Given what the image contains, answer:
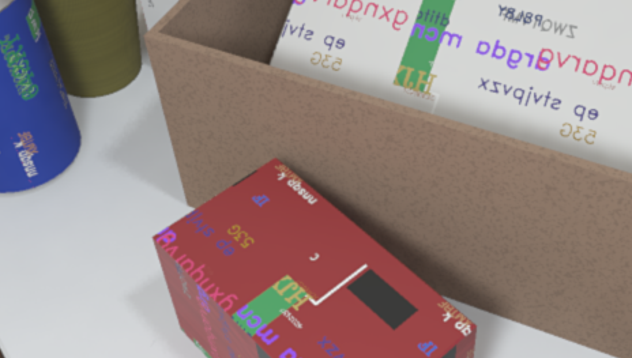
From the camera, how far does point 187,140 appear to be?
1.524ft

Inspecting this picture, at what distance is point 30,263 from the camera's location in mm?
491

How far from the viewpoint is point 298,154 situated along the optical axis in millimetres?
429

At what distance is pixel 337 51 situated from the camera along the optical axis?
46.6cm

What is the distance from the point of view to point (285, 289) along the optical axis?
0.377m

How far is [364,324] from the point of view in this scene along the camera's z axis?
36.3cm

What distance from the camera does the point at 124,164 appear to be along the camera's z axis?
534 millimetres

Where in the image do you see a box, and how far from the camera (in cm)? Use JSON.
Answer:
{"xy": [318, 321], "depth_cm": 36.6}

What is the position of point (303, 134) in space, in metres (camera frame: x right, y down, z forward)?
(-0.006, -0.021, 0.417)

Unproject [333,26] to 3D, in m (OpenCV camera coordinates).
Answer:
(0.009, -0.079, 0.469)

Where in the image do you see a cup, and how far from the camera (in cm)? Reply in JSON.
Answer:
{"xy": [86, 4], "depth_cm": 51.3}

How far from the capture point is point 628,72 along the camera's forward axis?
1.368 ft
